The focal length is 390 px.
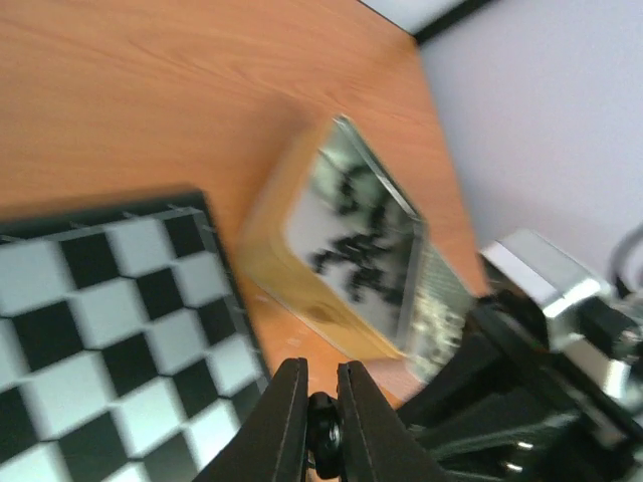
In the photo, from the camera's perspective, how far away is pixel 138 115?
0.285m

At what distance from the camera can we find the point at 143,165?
0.278 metres

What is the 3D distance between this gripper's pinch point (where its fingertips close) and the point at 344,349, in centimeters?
29.1

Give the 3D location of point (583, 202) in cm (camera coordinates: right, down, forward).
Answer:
(46.0, -6.9, 67.6)

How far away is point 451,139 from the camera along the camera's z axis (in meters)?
0.805

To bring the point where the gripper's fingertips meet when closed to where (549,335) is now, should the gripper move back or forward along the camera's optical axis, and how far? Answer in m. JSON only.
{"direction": "forward", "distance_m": 0.064}

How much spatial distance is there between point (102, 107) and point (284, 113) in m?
0.189

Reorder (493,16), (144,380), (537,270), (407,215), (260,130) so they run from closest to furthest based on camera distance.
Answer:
1. (537,270)
2. (144,380)
3. (260,130)
4. (407,215)
5. (493,16)

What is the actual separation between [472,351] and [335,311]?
14.2 cm

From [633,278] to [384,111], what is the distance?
496 millimetres

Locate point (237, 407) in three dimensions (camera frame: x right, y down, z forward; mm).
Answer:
(-55, 112, 265)

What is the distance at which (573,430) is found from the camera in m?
0.178

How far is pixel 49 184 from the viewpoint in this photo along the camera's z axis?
23.0cm

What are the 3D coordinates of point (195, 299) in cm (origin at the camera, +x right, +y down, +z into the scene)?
(-8.2, 3.9, 26.3)

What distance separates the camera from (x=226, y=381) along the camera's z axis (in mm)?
265

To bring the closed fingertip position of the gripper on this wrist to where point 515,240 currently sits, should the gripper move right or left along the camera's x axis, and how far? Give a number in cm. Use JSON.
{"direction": "right", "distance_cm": 8.3}

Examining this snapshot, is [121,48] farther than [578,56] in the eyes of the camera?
No

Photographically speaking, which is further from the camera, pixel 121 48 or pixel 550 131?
pixel 550 131

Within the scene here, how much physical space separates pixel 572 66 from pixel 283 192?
63.5 centimetres

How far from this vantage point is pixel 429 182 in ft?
2.119

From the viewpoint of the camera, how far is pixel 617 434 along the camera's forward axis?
16.4cm

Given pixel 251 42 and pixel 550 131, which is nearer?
pixel 251 42

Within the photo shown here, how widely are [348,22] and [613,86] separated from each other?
0.449 metres

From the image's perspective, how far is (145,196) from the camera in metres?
0.273

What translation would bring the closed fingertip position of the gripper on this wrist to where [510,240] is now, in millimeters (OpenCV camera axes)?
(81, -36, 73)

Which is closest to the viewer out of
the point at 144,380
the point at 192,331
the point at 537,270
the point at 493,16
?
the point at 537,270

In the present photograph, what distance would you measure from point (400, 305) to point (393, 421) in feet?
1.185
